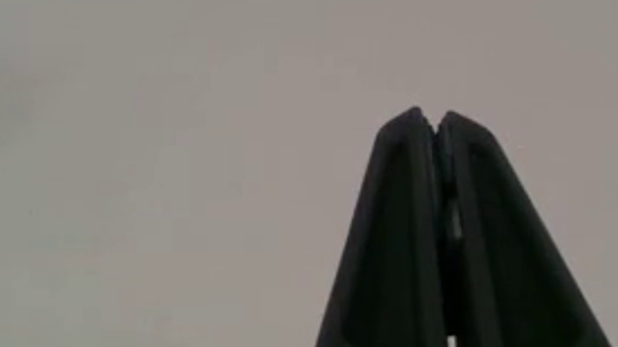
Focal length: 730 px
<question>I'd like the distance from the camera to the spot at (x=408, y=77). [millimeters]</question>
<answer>507 millimeters</answer>
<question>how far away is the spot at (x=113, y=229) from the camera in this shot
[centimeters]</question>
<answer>43.0 centimeters</answer>
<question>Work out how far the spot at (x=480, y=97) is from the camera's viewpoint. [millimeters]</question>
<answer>486 millimeters</answer>
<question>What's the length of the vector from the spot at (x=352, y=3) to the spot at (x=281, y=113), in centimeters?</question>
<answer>14.1 centimeters</answer>
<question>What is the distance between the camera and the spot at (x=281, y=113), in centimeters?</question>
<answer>49.0 centimeters</answer>
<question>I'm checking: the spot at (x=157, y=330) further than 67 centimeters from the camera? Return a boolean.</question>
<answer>false</answer>
